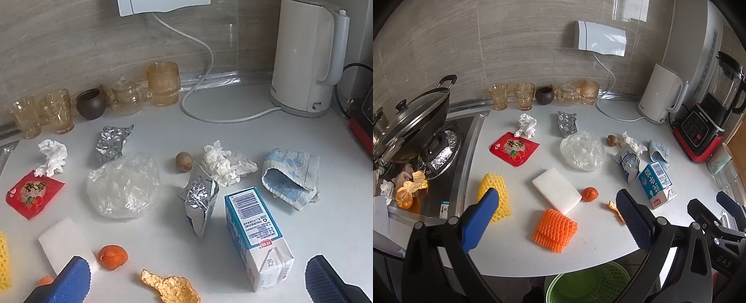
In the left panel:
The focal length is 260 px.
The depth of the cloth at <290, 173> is 362 mm.
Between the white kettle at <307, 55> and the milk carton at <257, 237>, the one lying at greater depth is the white kettle.
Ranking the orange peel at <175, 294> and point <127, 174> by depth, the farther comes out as point <127, 174>.
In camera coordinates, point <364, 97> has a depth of 428 mm.
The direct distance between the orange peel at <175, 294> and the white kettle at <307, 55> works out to 470 mm.
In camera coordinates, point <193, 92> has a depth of 640 mm.
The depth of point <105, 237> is 343 mm.
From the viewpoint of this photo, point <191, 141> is 489 mm away.
